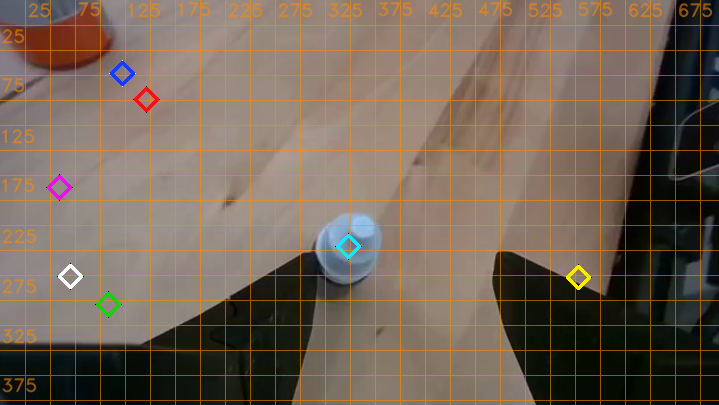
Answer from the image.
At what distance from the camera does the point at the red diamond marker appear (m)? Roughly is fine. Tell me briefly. That's 0.14 m.
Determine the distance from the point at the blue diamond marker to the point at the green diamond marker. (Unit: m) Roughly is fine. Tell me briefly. It's about 0.09 m.
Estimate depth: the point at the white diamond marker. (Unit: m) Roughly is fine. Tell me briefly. Its depth is about 0.12 m.
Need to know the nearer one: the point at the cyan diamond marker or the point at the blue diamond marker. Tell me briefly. Pretty sure it's the point at the cyan diamond marker.
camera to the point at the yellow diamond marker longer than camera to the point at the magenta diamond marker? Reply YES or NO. YES
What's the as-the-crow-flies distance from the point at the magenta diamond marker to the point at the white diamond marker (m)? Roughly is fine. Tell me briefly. Approximately 0.03 m.
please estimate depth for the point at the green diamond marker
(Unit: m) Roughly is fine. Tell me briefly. Its depth is about 0.12 m.
